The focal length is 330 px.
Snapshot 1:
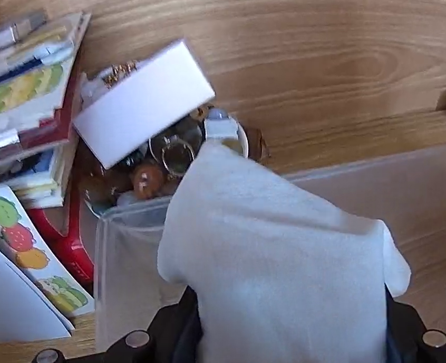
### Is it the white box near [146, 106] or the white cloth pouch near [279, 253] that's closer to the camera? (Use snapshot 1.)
the white cloth pouch

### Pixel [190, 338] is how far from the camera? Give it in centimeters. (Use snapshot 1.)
approximately 8.7 centimeters

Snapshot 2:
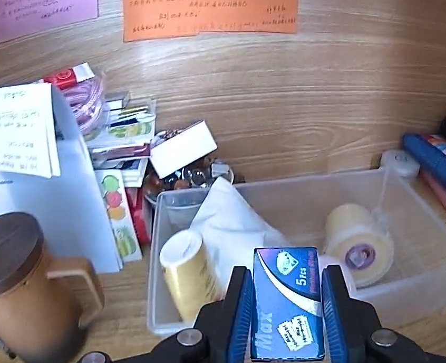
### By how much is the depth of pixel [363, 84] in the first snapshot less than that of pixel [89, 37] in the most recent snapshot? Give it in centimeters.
7.4 centimeters

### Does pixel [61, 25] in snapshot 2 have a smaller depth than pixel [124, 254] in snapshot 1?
nope

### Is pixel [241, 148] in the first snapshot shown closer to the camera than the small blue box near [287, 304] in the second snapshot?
nope

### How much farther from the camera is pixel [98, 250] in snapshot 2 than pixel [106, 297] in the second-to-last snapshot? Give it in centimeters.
20.5 centimeters

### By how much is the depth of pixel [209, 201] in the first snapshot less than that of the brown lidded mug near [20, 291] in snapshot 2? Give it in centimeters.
8.0 centimeters

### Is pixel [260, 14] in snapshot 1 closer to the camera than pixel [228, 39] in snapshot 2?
yep

